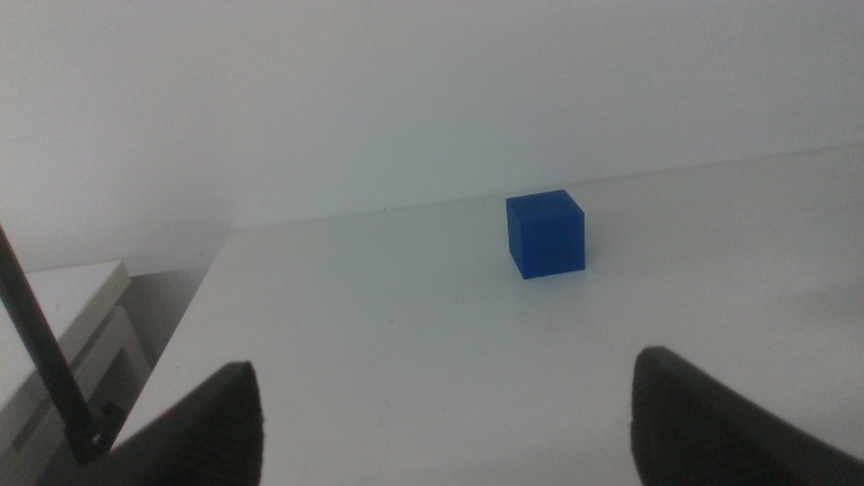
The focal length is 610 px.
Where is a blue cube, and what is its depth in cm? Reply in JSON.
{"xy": [544, 215], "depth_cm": 47.2}
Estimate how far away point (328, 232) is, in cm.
63.5
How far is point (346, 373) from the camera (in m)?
0.42
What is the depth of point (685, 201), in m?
0.58
